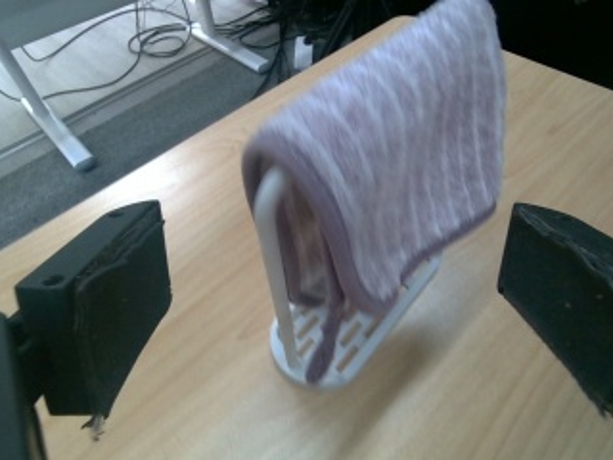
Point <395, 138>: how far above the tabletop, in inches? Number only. 6.6
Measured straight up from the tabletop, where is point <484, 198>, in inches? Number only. 4.5
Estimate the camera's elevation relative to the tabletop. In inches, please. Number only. 11.1
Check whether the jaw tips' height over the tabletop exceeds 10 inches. Nope.
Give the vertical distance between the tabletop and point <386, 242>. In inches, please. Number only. 5.2
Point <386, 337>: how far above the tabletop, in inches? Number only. 0.0
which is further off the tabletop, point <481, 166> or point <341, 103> point <341, 103>
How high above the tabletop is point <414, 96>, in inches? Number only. 6.9
